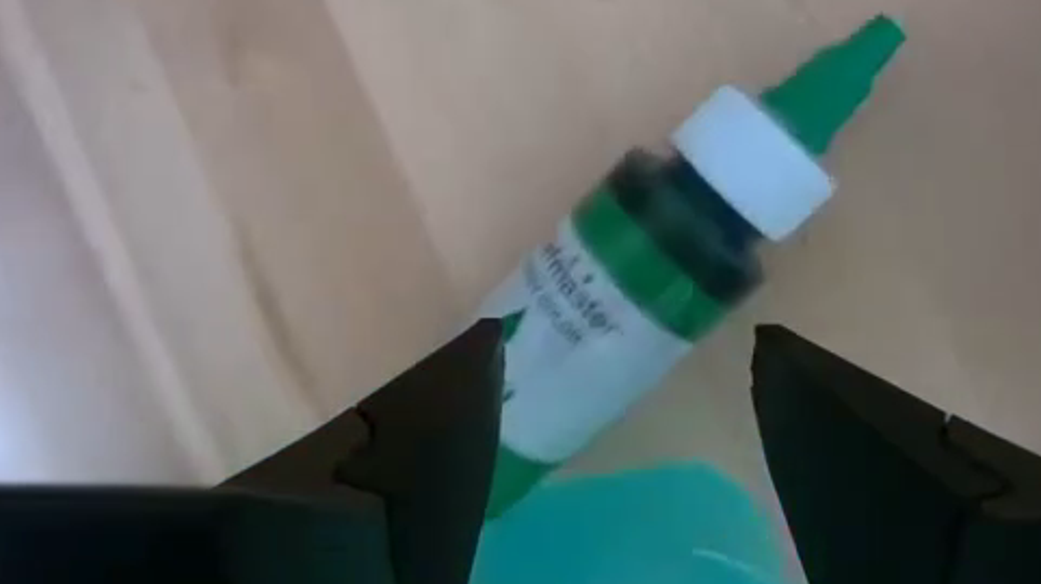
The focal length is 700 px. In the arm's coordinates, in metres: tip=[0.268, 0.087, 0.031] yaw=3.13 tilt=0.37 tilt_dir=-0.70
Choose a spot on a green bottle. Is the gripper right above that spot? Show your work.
Green bottle: at (643, 273)
Where the gripper would land: (633, 340)
Error right in the image ≈ 0.001 m
Error up in the image ≈ 0.011 m
Image right, in the arm's axes = (cos(yaw), sin(yaw)) = (cos(3.13), sin(3.13)) = (-1.000, 0.012)
Image up, in the arm's axes = (-sin(yaw), cos(yaw)) = (-0.012, -1.000)
Move = error right × image right + error up × image up = 0.001 × (-1.000, 0.012) + 0.011 × (-0.012, -1.000) = (-0.001, -0.011) m
Goal = tip + move = (0.268, 0.087) + (-0.001, -0.011) = (0.267, 0.076) m
Length of the move = √((-0.001)² + (-0.011)²) = 0.011 m
Lined up (within 0.02 m)? 0.011 < 0.02, so yes
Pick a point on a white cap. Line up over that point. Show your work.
White cap: at (739, 148)
Where the gripper would land: (633, 340)
Error right in the image ≈ 0.016 m
Error up in the image ≈ 0.031 m
Image right, in the arm's axes = (cos(yaw), sin(yaw)) = (cos(3.13), sin(3.13)) = (-1.000, 0.012)
Image up, in the arm's axes = (-sin(yaw), cos(yaw)) = (-0.012, -1.000)
Move = error right × image right + error up × image up = 0.016 × (-1.000, 0.012) + 0.031 × (-0.012, -1.000) = (-0.016, -0.031) m
Goal = tip + move = (0.268, 0.087) + (-0.016, -0.031) = (0.252, 0.056) m
Length of the move = √((-0.016)² + (-0.031)²) = 0.035 m
Lined up before moving (within 0.02 m)? 0.035 ≥ 0.02, so no
